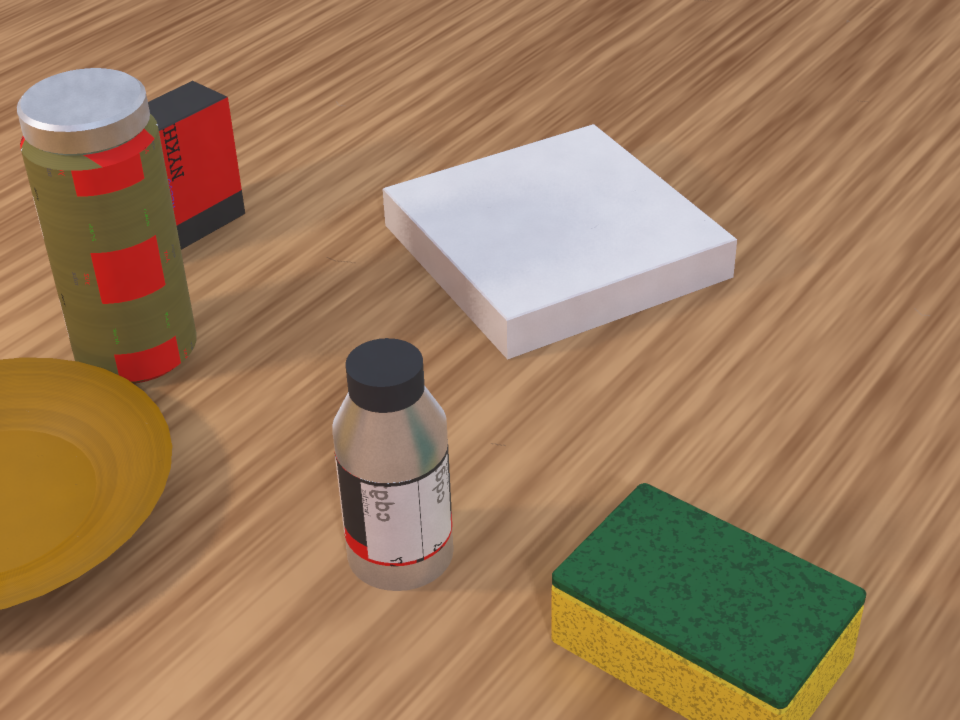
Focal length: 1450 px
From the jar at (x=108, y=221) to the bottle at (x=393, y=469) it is 192 mm.
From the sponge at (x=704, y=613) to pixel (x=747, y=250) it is 304 mm.
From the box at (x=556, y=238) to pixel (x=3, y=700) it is 358 mm.
